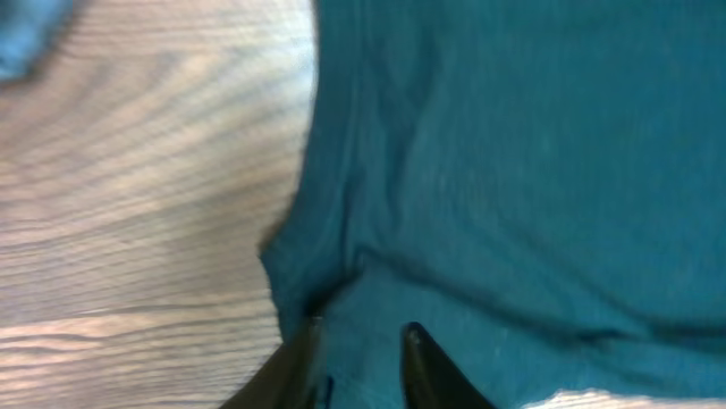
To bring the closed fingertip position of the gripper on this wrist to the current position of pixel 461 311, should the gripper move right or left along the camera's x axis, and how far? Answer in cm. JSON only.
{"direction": "right", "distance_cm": 5.6}

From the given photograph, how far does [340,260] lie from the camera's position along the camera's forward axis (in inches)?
7.68

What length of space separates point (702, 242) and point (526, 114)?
0.134 metres

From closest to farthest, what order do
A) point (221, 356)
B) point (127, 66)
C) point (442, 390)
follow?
point (442, 390)
point (127, 66)
point (221, 356)

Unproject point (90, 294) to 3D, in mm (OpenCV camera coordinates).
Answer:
(-139, 45, 184)

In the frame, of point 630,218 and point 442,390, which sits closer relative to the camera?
point 442,390

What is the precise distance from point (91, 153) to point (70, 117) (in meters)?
0.019

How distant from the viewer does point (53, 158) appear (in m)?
0.175

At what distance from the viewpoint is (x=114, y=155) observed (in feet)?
0.583

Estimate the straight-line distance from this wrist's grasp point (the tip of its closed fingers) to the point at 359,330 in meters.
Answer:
0.112

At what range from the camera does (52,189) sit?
0.177m

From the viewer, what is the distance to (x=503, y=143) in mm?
197

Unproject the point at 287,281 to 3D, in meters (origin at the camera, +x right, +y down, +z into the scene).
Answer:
(-0.040, 0.040, 0.193)

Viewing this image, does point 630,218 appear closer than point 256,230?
No

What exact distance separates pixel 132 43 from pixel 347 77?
0.103 m

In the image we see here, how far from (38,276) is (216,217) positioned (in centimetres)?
9.2

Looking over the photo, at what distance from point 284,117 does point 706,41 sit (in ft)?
0.766

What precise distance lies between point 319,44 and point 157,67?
79mm

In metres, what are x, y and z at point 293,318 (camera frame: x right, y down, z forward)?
(-0.038, 0.061, 0.197)

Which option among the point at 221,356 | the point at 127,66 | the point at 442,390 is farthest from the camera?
the point at 221,356

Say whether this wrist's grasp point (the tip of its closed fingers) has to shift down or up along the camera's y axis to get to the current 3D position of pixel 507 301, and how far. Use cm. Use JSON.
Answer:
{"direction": "down", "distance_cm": 2.1}

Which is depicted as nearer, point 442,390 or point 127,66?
point 442,390

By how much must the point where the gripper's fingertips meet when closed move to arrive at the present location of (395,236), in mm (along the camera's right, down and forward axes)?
(17, -17, 101)

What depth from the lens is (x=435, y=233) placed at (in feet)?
0.653

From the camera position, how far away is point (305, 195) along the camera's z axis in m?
0.190

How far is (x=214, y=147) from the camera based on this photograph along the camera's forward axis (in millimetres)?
183

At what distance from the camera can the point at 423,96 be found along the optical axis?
19.0 cm
